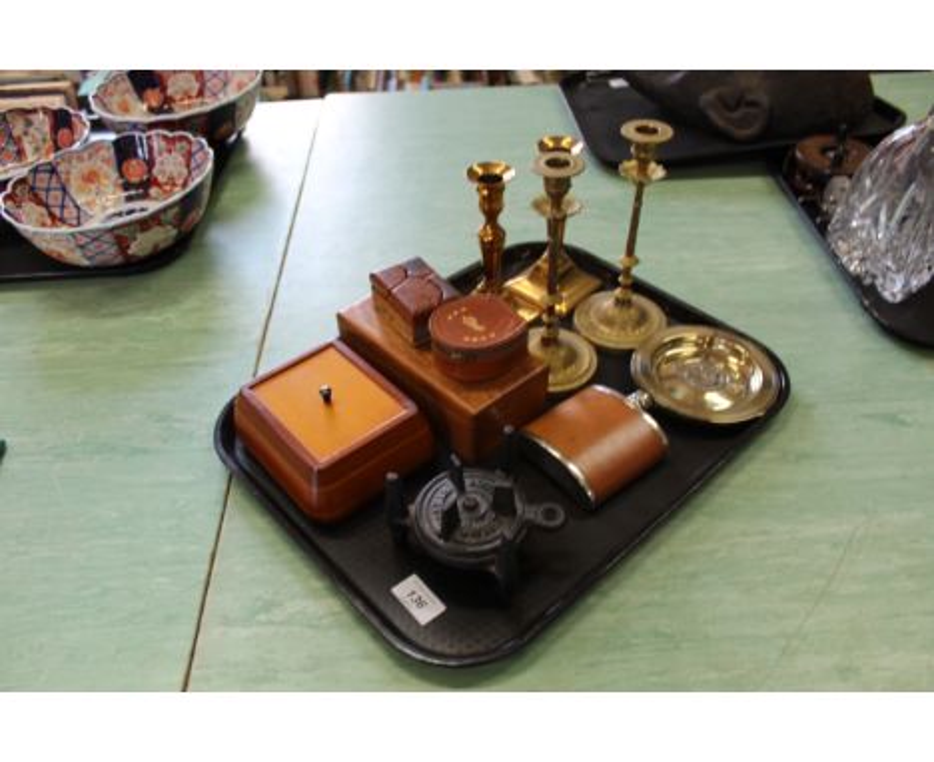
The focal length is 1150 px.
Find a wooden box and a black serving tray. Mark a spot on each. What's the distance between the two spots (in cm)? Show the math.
Wooden box: at (446, 393), depth ≈ 89.7 cm
Black serving tray: at (537, 551), depth ≈ 86.0 cm
Offset across the image ≈ 13.7 cm
Depth offset = 89.7 − 86.0 = 3.7 cm
Total distance = √(offset across the image² + depth offset²) = √(13.7² + 3.7²) = 14.2 cm
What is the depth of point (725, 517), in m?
0.901
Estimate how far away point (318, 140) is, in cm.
145.7
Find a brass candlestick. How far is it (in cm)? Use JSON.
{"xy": [551, 334], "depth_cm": 100.4}
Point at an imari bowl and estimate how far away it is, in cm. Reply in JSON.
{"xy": [178, 100], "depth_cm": 142.8}
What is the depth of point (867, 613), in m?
0.838
